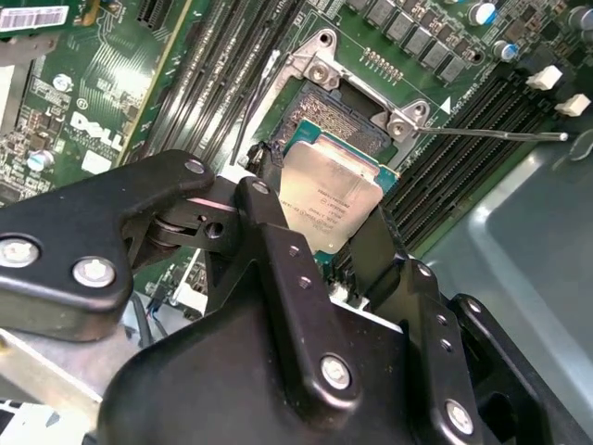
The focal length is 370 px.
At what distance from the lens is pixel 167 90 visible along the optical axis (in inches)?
6.53

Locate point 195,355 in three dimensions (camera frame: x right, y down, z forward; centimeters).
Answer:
(-1.7, 2.3, 6.1)

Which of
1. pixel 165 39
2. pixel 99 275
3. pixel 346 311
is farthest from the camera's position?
pixel 165 39

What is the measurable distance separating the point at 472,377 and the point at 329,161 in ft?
0.29

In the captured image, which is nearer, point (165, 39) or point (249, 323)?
point (249, 323)

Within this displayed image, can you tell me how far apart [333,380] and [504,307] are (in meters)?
0.13

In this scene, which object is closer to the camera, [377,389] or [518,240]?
[377,389]

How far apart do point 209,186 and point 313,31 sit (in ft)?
0.31

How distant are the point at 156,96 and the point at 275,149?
5.7cm

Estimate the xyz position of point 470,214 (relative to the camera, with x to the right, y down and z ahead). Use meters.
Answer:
(0.099, -0.003, 0.207)

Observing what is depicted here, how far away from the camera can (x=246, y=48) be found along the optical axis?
0.16 m

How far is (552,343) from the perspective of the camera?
0.14 m

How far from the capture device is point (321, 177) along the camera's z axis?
0.15 meters

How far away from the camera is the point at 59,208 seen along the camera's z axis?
0.07m

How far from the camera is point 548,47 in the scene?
0.16 meters

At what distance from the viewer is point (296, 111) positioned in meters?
0.18

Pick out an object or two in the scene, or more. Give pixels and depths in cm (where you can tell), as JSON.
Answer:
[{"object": "cpu", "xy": [329, 200], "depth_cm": 15.3}, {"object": "thin socket lever", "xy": [492, 134]}, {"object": "open black motherboard socket", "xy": [334, 121], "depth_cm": 17.9}]

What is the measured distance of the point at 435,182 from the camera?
0.20 metres
